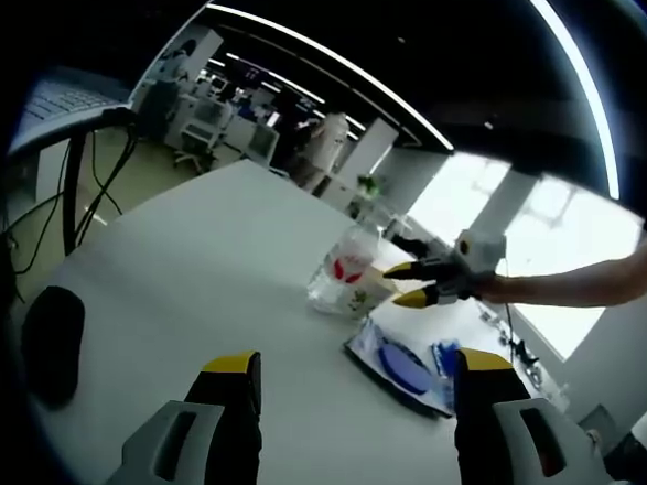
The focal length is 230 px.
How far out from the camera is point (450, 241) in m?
3.302

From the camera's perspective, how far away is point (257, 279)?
1.095 ft

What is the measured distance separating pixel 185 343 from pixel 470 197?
408.3cm

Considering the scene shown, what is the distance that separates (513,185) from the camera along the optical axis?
2.514m

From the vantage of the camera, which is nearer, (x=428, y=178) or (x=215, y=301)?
(x=215, y=301)

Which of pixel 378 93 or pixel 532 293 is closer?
pixel 532 293

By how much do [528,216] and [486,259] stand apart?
3.028 meters

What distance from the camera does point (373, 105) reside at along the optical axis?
463.2 centimetres

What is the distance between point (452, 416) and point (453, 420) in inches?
1.55

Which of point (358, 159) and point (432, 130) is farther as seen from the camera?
point (358, 159)

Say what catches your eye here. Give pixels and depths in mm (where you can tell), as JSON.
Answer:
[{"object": "clear water bottle", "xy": [343, 273]}, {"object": "white table", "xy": [185, 269], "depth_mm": 258}, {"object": "pale cup", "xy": [364, 302], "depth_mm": 370}, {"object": "blue-and-white packet", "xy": [400, 360], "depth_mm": 318}]

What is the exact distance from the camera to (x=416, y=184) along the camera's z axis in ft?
15.702

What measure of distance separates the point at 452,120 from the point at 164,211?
4507mm

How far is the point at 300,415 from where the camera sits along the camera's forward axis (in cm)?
17.6

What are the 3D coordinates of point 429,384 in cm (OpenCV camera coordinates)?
(16.3, 22.6, 29.5)

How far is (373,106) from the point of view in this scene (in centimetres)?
489.1

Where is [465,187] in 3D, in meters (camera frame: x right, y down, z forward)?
(2.440, -0.990, 3.450)

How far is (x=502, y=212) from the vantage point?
101.55 inches
